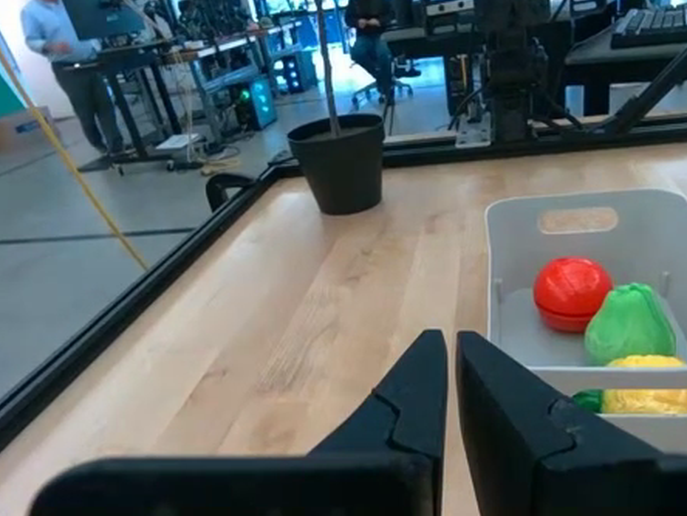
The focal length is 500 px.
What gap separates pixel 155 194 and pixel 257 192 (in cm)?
325.0

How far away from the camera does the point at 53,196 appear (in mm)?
4304

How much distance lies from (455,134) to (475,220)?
28.4 centimetres

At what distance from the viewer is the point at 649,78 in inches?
34.39

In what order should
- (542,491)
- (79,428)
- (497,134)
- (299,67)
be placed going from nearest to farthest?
1. (542,491)
2. (79,428)
3. (497,134)
4. (299,67)

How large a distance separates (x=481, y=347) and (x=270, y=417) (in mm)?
267

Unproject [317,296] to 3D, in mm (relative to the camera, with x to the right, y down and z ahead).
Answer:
(-22, 35, 459)

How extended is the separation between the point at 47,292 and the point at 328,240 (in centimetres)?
258.0

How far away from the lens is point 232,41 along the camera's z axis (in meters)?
4.283

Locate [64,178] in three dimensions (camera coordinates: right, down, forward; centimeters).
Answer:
(-240.7, -68.4, 469.6)

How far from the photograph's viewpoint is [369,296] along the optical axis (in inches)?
17.34

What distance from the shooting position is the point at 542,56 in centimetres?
64.1

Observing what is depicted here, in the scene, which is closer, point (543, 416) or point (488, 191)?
point (543, 416)

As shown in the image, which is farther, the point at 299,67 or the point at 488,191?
the point at 299,67

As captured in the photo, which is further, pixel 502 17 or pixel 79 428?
pixel 502 17

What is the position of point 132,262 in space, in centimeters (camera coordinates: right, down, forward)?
(-109.9, 2.7, 279.1)

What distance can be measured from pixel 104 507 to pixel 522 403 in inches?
2.08

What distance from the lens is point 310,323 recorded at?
1.396 ft

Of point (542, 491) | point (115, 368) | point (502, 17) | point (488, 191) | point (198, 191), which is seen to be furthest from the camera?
point (198, 191)

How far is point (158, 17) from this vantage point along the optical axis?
3.836m

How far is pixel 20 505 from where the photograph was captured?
0.316 metres

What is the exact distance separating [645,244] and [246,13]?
4611 mm

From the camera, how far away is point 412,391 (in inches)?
2.94
